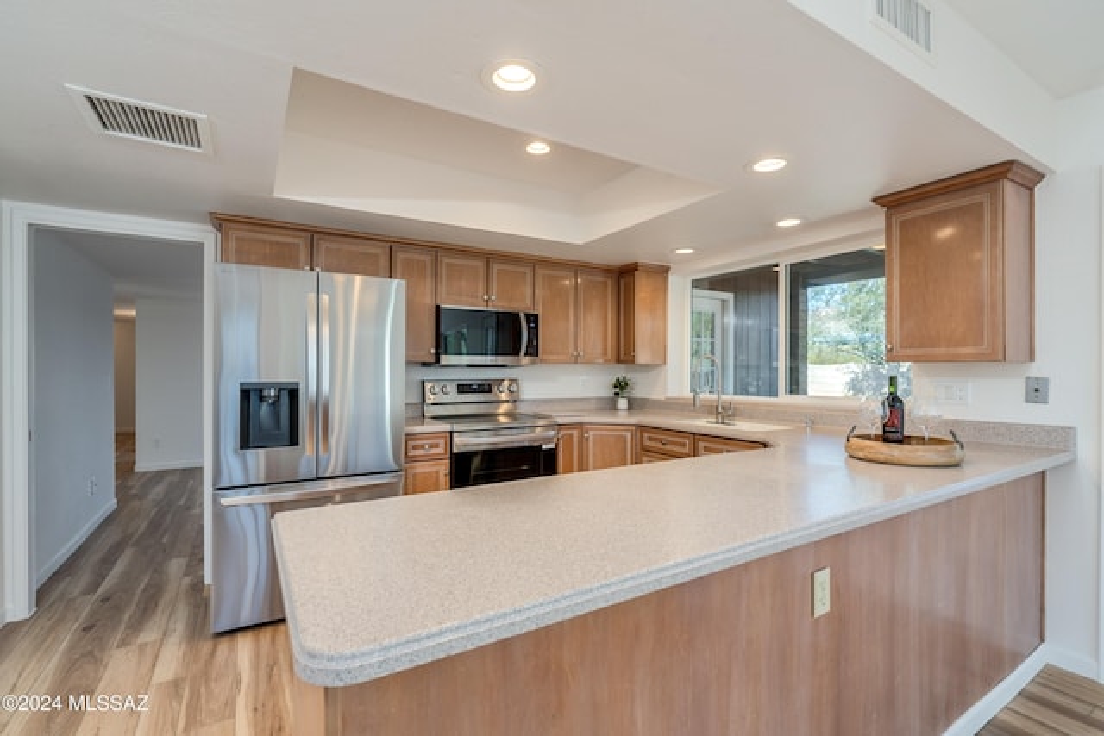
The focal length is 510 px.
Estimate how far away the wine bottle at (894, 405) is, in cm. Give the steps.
Edges: (893, 375), (893, 442)
Real span: about 27.7 cm
Span in pixels = 442 - 375 = 67 px
Distance = focal length * real span / span in pixels = 510 * 27.7 / 67 = 210.9 cm
